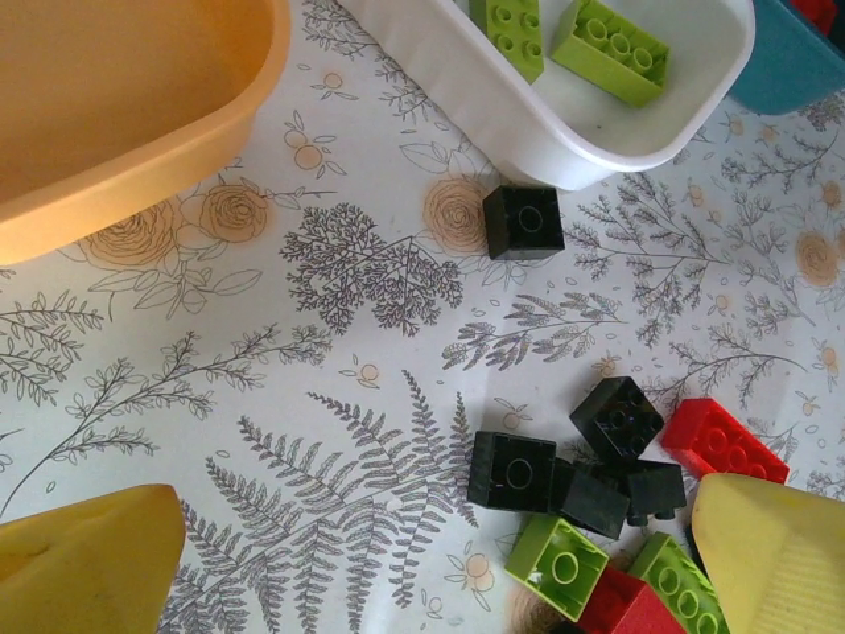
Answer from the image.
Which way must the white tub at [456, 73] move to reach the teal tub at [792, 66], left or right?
Right

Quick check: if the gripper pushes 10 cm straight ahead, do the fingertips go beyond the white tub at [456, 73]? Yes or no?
No

